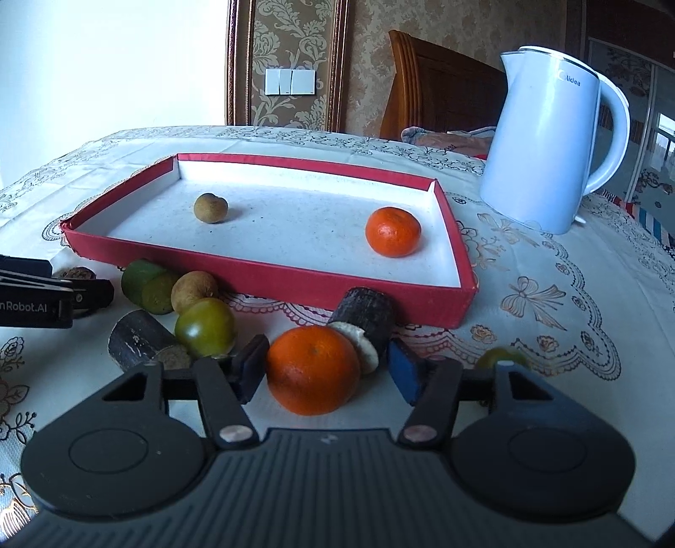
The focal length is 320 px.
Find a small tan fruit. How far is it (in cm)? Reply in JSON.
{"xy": [209, 208], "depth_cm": 25.8}
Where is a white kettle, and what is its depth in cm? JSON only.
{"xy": [538, 179], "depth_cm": 31.0}
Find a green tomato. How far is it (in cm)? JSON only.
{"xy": [207, 328], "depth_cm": 14.4}
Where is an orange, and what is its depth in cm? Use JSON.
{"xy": [312, 362], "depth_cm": 12.7}
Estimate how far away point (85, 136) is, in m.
0.725
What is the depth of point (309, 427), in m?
0.132
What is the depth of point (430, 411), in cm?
6.4
